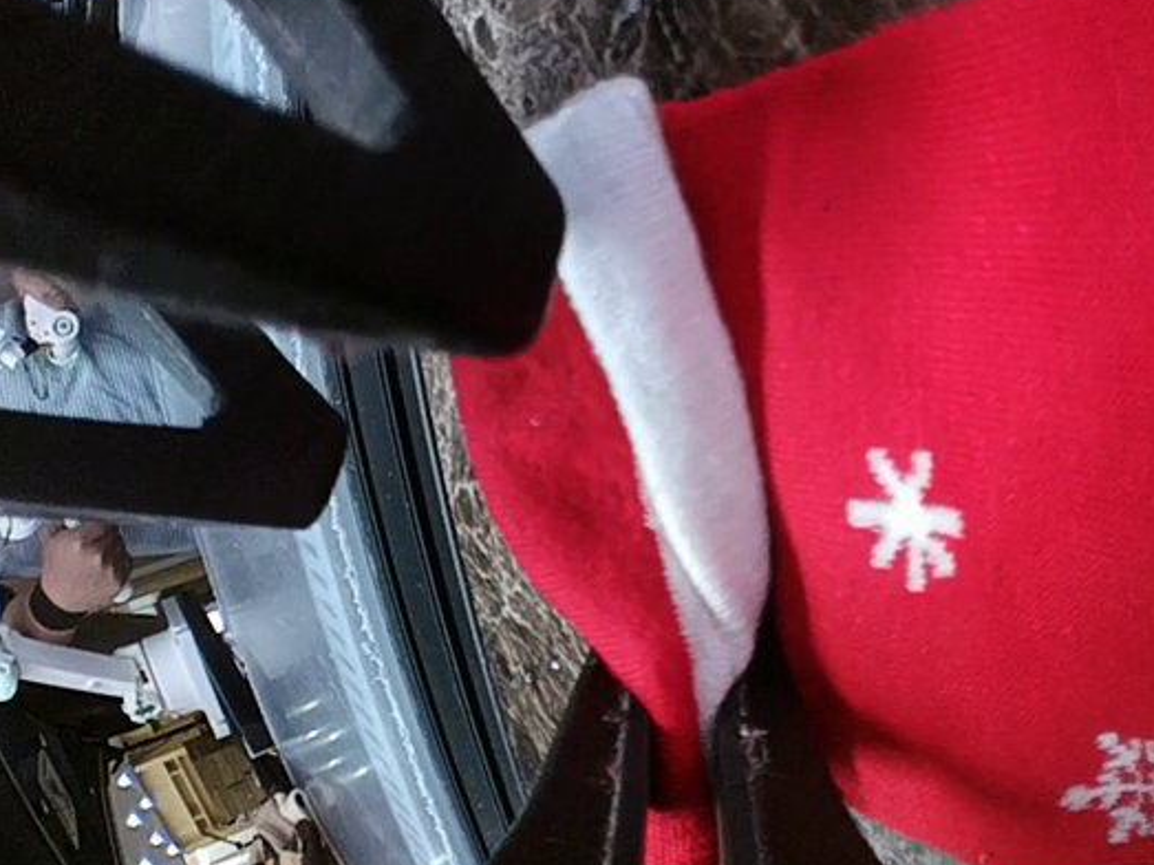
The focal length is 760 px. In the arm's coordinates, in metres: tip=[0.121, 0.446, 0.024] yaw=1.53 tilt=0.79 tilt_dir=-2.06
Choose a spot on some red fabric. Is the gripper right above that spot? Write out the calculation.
Red fabric: at (1020, 235)
Where the gripper would land: (710, 647)
Gap right in the image ≈ 0.030 m
Gap up in the image ≈ 0.048 m
Image right, in the arm's axes = (cos(yaw), sin(yaw)) = (cos(1.53), sin(1.53)) = (0.041, 0.999)
Image up, in the arm's axes = (-sin(yaw), cos(yaw)) = (-0.999, 0.041)
Move = gap right · image right + gap up · image up = 0.030 · (0.041, 0.999) + 0.048 · (-0.999, 0.041) = (-0.047, 0.032) m
Target = tip + move = (0.121, 0.446) + (-0.047, 0.032) = (0.074, 0.478) m
Distance to move = √((-0.047)² + 0.032²) = 0.057 m
Lined up (within 0.02 m)? 0.057 ≥ 0.02, so no
